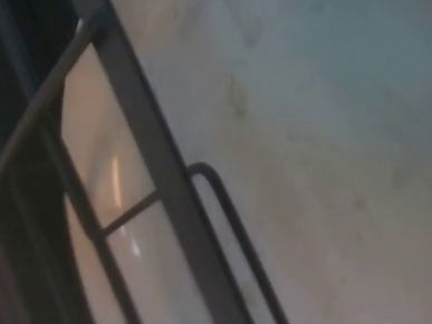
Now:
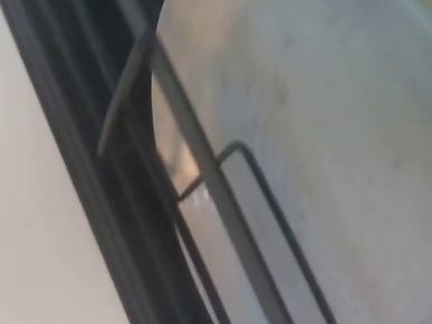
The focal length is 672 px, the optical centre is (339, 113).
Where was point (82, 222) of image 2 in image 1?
out of view
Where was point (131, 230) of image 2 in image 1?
[28, 272]
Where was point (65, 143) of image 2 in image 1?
out of view
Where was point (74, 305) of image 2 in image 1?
out of view
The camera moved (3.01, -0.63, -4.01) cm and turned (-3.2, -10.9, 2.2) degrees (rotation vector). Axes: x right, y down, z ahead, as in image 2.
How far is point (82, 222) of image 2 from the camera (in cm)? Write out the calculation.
In image 1: out of view, so can't triangulate
Estimated depth ~ 29.6 cm
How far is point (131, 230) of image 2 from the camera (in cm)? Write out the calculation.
In image 1: (28, 272)
Lens distortion: small
Corrected for the turn = (28, 272) rotated by (3.2, 10.9, -2.2) degrees = (180, 232)
Disparity in x = 180 - 131 = 49 px
Pixels from centre = 180 - 339 = -159 px
Depth = (focal length * move right - pixels from centre * move ahead) / disparity = (672 * 3.01 - (-159) * (-4.01)) / 49 = (2022.72 - 637.59) / 49 = 1385.13 / 49 = 28.3 cm
